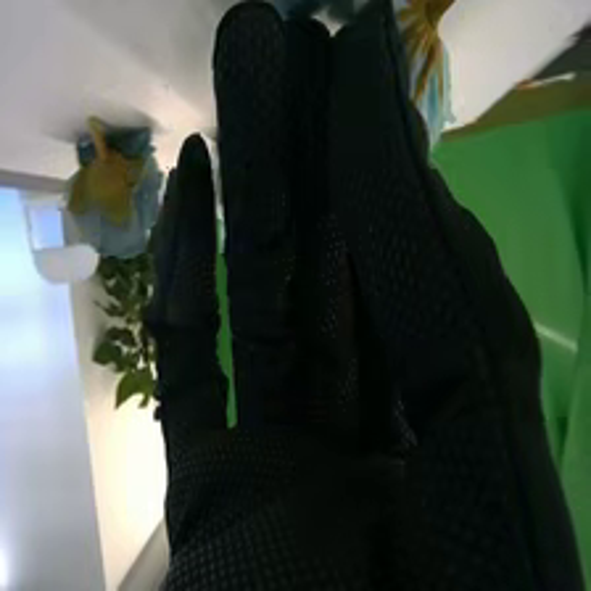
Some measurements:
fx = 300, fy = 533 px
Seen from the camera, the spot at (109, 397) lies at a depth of 2.8m.
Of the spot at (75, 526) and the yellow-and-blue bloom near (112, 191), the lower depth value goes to the yellow-and-blue bloom near (112, 191).
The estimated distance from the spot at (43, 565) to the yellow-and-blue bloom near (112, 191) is 3.5m.
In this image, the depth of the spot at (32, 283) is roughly 2.4m.
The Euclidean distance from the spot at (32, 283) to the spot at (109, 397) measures 0.8m.
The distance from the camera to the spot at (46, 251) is 2.3m.
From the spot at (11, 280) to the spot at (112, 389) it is 0.9m.
